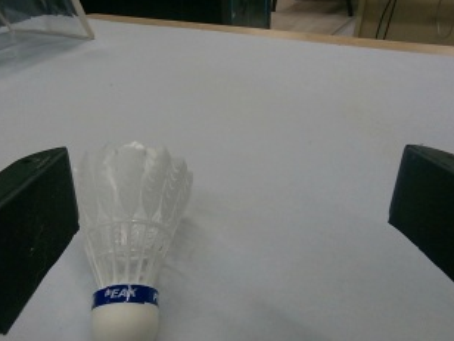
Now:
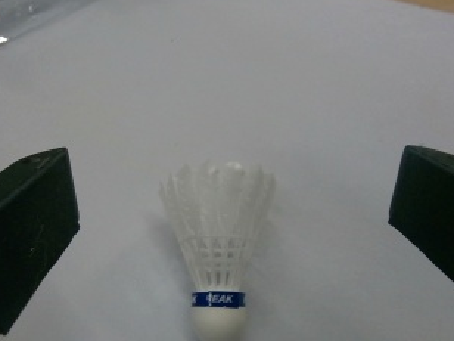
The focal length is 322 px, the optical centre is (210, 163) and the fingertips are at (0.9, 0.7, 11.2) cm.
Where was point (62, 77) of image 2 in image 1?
out of view
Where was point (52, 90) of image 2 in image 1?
out of view
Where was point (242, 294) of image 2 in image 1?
[151, 289]
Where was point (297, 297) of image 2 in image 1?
[224, 295]
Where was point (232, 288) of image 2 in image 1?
[137, 281]
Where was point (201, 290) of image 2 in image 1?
[101, 287]
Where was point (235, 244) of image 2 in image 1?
[138, 229]
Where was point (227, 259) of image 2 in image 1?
[130, 247]
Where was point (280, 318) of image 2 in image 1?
[204, 320]
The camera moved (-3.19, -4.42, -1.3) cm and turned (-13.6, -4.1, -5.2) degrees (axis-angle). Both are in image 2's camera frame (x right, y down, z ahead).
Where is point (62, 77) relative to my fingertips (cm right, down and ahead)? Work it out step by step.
Match in image 1: out of view, so can't triangulate
Estimated depth ≈ 30.3 cm
Right of the camera = (x - centre x) × depth / focal length = (62 - 210) × 30.3 / 322 = -13.9 cm
Down from the camera = (y - centre y) × depth / focal length = (77 - 163) × 30.3 / 322 = -8.1 cm
Offset = (right, down, depth) - fingertips = (-13.9, -8.1, 30.3) - (0.9, 0.7, 11.2) = (-14.8, -8.8, 19.1) cm
Is that point where the fingertips would close? no
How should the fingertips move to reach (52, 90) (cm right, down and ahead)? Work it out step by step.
Match in image 1: out of view, so can't triangulate
Estimated depth ≈ 29.2 cm
Right of the camera = (x - centre x) × depth / focal length = (52 - 210) × 29.2 / 322 = -14.3 cm
Down from the camera = (y - centre y) × depth / focal length = (90 - 163) × 29.2 / 322 = -6.6 cm
Offset = (right, down, depth) - fingertips = (-14.3, -6.6, 29.2) - (0.9, 0.7, 11.2) = (-15.2, -7.3, 18.0) cm
Is that point where the fingertips would close? no
